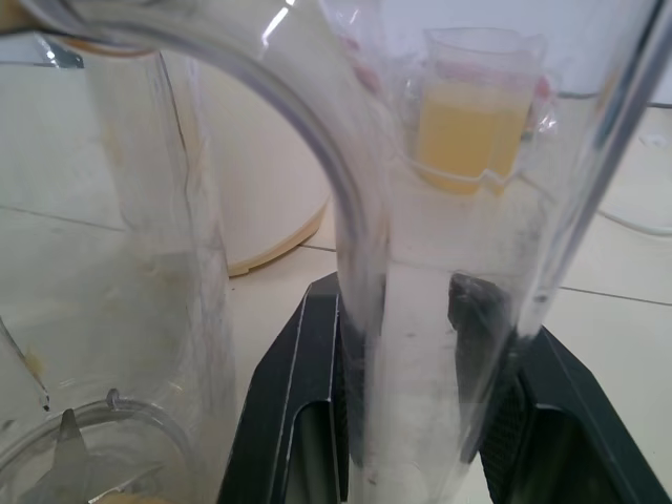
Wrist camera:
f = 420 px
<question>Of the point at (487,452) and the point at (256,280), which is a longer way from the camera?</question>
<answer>point at (256,280)</answer>
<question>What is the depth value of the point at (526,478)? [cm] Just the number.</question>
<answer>6.5</answer>
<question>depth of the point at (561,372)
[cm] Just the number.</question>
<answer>6.7</answer>
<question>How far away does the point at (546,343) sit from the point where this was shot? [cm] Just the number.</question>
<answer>7.2</answer>
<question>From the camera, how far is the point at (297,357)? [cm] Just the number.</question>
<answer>6.5</answer>
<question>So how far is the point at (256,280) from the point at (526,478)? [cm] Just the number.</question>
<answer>16.7</answer>
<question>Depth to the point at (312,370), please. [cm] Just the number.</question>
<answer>6.3</answer>
